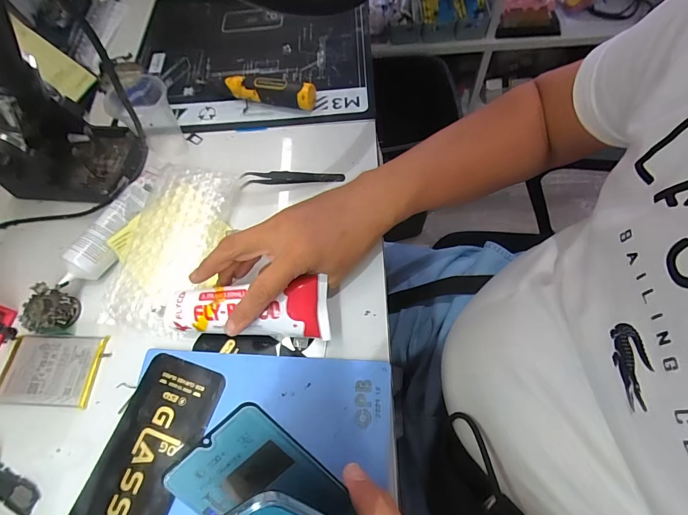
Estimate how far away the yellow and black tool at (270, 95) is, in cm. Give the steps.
Edges: (224, 83), (317, 96)
Physical size across the line of sight ≈ 11.7 cm
Size in the image = √((317 − 224)² + (96 − 83)²) = 94 px
Focal length ≈ 370 px
Depth = focal length × physical size ÷ size in the image = 370 × 11.7 ÷ 94 = 46.1 cm
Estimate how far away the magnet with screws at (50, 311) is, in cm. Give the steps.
Edges: (22, 307), (81, 307)
Physical size across the line of sight ≈ 5.8 cm
Size in the image = 81 − 22 = 59 px
Depth = focal length × physical size ÷ size in the image = 370 × 5.8 ÷ 59 = 36.4 cm
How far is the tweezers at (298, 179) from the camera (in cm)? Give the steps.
Edges: (240, 179), (344, 175)
Physical size across the line of sight ≈ 11.8 cm
Size in the image = √((344 − 240)² + (179 − 175)²) = 104 px
Depth = focal length × physical size ÷ size in the image = 370 × 11.8 ÷ 104 = 42.0 cm
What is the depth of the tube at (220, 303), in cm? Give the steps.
Edges: (154, 312), (327, 302)
Physical size across the line of sight ≈ 15.1 cm
Size in the image = √((327 − 154)² + (312 − 302)²) = 173 px
Depth = focal length × physical size ÷ size in the image = 370 × 15.1 ÷ 173 = 32.3 cm
